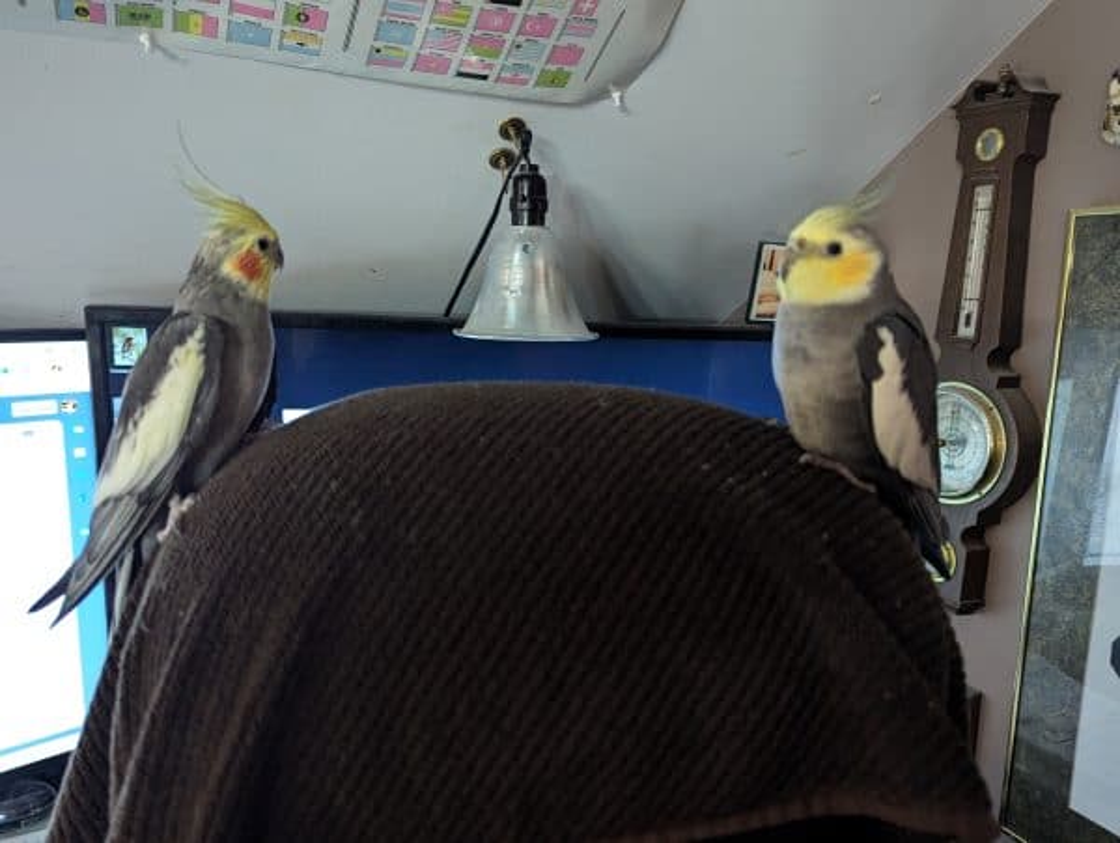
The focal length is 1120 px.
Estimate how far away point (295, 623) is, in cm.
44.3
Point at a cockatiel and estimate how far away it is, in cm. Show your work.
Position in the image: (185, 392)
Endpoints: (58, 620), (264, 221)
Apparent span = sqrt((264 - 58)**2 + (620 - 221)**2) = 449 px
Physical span ~ 23.4 cm
Distance from the camera = focal length * physical span / apparent span = 1120 * 23.4 / 449 = 58.4 cm
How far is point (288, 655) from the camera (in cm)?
44.4
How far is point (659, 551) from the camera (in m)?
0.46
